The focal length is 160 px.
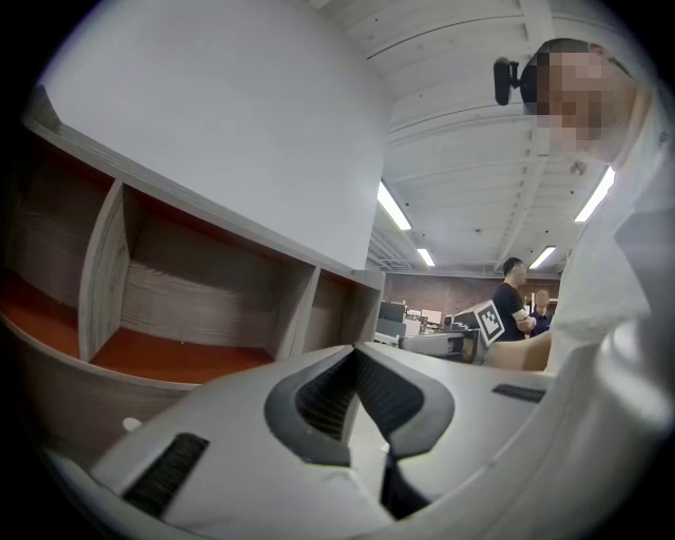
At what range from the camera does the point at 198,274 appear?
23.4cm

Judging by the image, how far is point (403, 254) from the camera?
4.48m

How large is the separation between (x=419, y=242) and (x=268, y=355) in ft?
12.96

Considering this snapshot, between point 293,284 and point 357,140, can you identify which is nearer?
point 293,284

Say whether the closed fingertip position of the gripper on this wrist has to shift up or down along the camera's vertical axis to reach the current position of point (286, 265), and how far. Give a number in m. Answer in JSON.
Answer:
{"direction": "up", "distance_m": 0.060}

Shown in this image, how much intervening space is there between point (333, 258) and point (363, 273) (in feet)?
0.36

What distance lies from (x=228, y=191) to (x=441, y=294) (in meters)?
5.34

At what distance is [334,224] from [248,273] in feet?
1.03

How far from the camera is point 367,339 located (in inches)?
17.43

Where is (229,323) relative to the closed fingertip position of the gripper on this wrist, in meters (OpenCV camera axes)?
(-0.243, 0.060, 0.165)

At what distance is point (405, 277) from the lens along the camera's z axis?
517.6cm

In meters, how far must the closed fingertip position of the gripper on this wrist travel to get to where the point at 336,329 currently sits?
0.43

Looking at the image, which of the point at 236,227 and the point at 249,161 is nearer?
the point at 236,227

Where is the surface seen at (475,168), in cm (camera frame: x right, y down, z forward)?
(150.1, -114.6, 133.3)

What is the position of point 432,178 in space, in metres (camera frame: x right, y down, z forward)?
(1.148, -1.155, 1.744)

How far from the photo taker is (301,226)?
0.42 meters

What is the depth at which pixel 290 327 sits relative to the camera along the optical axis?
28.0 centimetres

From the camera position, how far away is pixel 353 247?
59.7cm

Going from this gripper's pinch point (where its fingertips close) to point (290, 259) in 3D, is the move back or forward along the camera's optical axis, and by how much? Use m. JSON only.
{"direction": "forward", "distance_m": 0.164}

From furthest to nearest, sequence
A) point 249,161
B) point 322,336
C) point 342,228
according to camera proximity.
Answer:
point 342,228
point 322,336
point 249,161

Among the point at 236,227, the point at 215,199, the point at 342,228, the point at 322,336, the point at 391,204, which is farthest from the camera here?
the point at 391,204

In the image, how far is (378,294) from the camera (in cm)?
46.9

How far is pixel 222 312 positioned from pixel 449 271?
5274 millimetres

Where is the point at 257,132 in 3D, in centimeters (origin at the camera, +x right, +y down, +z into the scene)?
(-21.1, -33.3, 29.0)

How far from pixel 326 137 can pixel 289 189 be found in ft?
0.87

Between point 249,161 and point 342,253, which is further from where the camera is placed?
point 342,253

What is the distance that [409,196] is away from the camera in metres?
2.22
